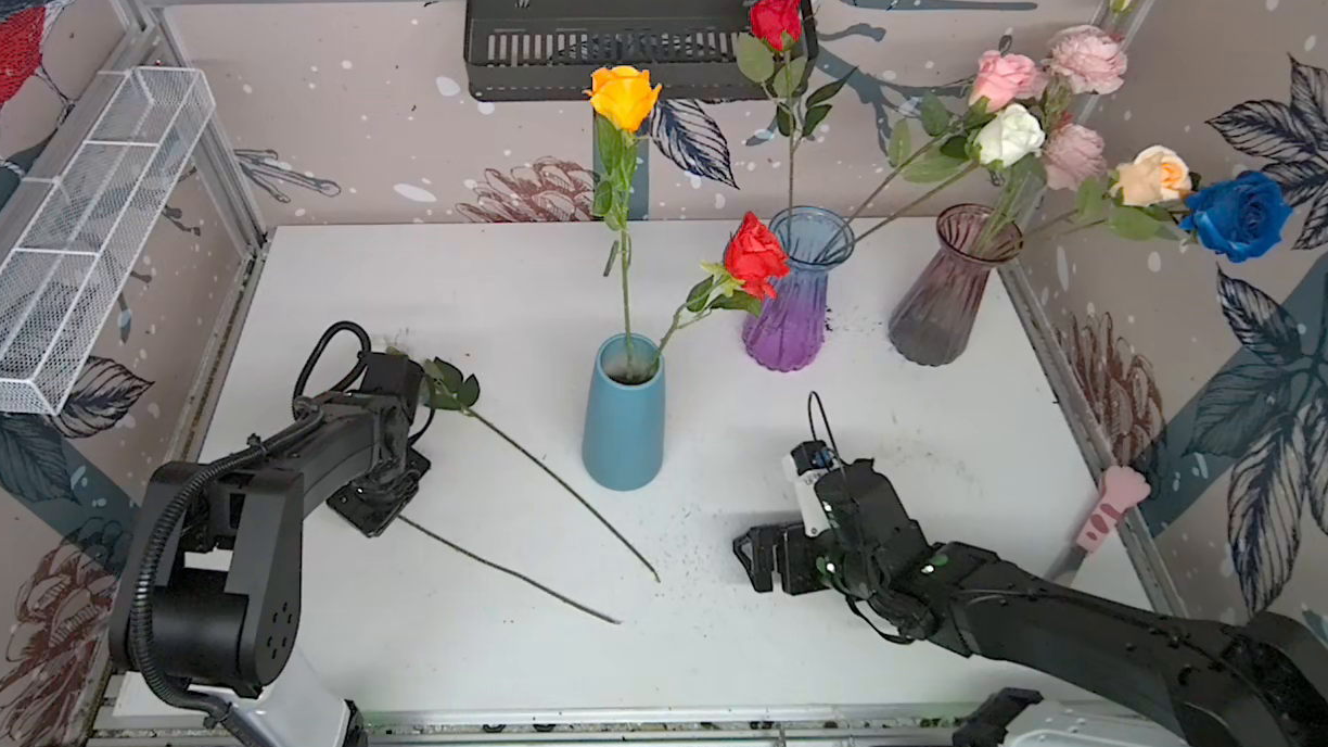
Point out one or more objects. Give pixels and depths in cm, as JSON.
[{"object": "teal ceramic vase", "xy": [624, 422], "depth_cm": 85.3}, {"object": "dark red rose flower", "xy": [771, 52], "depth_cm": 87.0}, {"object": "smoky pink glass vase", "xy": [934, 314], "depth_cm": 101.4}, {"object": "pink carnation flower stem", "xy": [1073, 155], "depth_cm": 86.3}, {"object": "blue rose flower", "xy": [1240, 217], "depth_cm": 64.2}, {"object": "orange rose flower", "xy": [620, 97], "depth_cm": 73.3}]
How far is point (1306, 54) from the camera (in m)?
0.736
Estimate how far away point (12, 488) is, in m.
0.777
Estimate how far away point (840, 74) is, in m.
1.104
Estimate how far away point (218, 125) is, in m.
1.145
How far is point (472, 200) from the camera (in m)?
1.260
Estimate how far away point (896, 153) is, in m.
0.870
